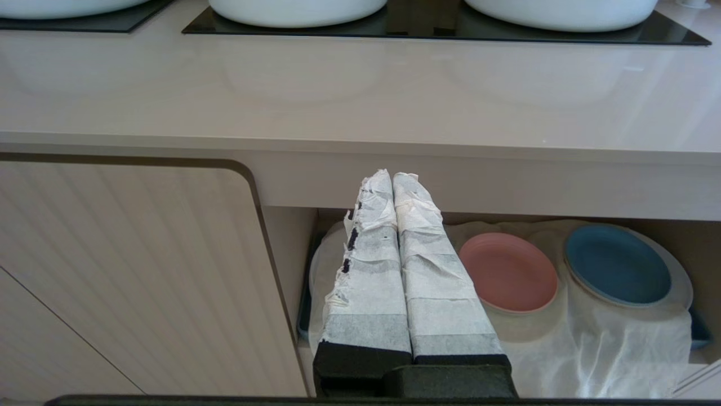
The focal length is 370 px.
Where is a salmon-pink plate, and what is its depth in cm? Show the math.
Position in the image: (508, 272)
Edge pixels: (492, 232), (531, 311)
Apparent size = √((531 − 492)² + (311 − 232)²) = 88 px
Physical size ≈ 17.9 cm
Distance from the camera = focal length × physical size ÷ apparent size = 370 × 17.9 ÷ 88 = 75.3 cm
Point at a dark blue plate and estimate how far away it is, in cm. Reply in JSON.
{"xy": [617, 265], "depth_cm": 74.5}
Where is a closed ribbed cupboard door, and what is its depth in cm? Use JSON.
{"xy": [130, 270], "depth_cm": 52.2}
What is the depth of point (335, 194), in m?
0.42
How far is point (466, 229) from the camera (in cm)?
84.7
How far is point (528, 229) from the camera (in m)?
0.83
